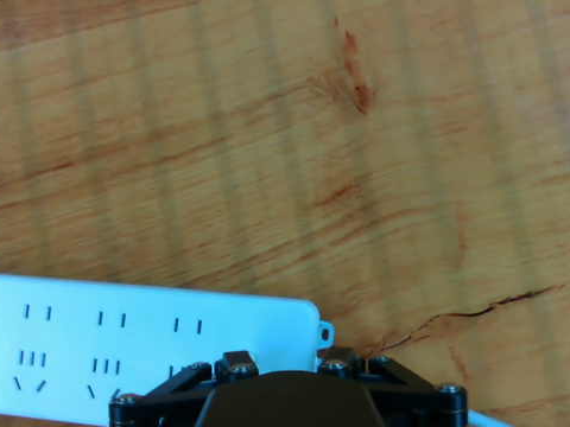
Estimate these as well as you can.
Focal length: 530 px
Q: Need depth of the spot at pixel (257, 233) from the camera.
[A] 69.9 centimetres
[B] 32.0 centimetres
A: [B] 32.0 centimetres
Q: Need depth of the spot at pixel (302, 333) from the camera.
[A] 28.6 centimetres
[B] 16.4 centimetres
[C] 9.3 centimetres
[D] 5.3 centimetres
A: [A] 28.6 centimetres
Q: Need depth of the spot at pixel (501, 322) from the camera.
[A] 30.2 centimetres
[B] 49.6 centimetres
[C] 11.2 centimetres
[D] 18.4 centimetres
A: [A] 30.2 centimetres
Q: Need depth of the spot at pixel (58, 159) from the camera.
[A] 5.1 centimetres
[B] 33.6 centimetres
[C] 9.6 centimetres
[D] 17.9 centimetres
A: [B] 33.6 centimetres
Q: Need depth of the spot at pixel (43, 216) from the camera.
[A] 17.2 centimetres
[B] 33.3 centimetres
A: [B] 33.3 centimetres
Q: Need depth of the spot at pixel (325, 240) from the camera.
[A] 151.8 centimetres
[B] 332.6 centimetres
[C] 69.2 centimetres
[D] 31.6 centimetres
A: [D] 31.6 centimetres
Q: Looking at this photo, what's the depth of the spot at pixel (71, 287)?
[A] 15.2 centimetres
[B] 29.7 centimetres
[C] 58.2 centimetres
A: [B] 29.7 centimetres
